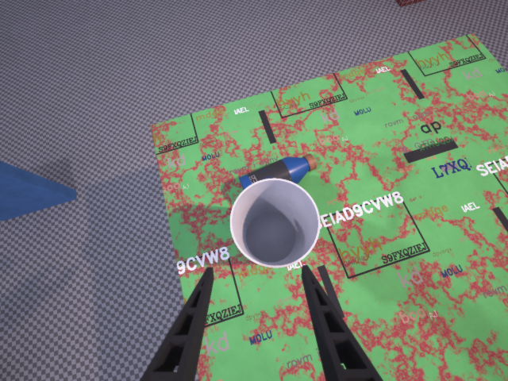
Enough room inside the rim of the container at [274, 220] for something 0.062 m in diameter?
yes

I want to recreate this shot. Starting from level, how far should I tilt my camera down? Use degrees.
72

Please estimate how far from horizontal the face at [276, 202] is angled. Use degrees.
89

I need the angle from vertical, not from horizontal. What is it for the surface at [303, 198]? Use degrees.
1

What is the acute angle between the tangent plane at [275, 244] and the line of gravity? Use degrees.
90

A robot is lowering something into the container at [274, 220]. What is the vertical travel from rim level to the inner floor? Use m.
0.158

